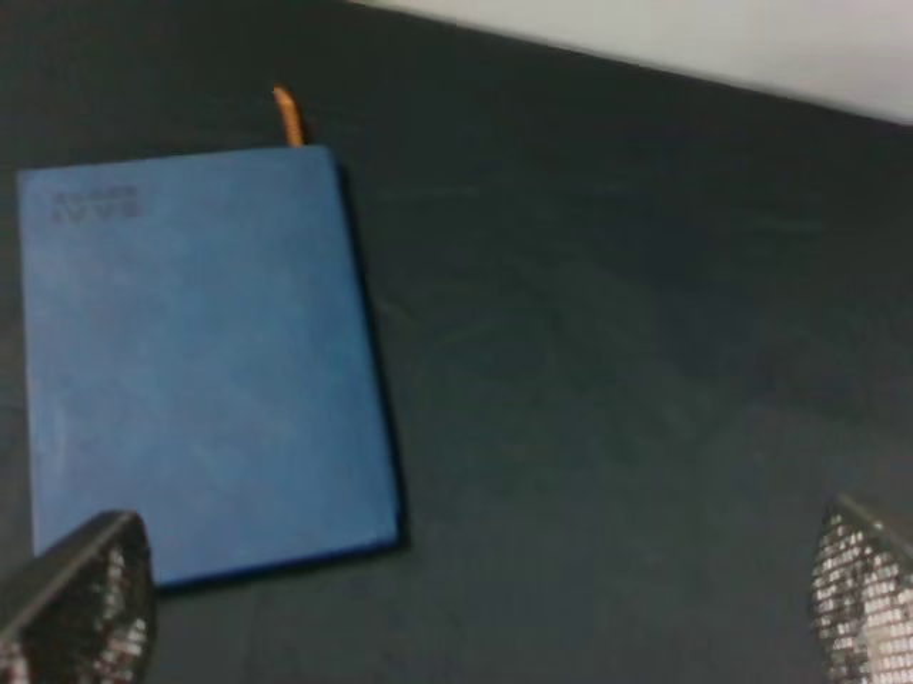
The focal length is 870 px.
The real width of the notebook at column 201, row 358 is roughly 16 centimeters.
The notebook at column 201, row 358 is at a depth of 42 centimeters.
